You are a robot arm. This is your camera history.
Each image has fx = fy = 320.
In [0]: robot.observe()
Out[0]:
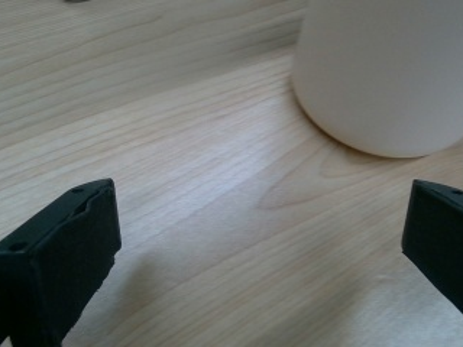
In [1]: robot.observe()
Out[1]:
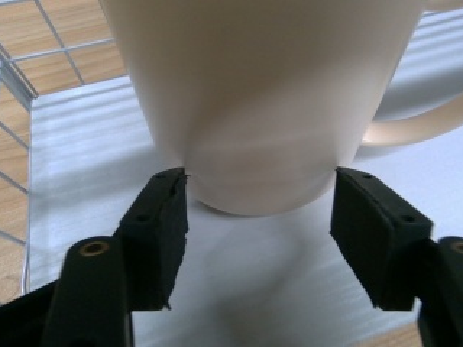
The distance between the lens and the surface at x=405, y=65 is 16 cm.
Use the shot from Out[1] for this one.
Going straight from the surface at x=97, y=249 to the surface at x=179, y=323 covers 6 cm.
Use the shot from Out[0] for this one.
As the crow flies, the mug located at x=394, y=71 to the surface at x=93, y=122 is 12 cm.
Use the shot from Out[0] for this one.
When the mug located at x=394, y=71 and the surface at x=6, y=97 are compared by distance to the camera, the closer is the mug located at x=394, y=71.
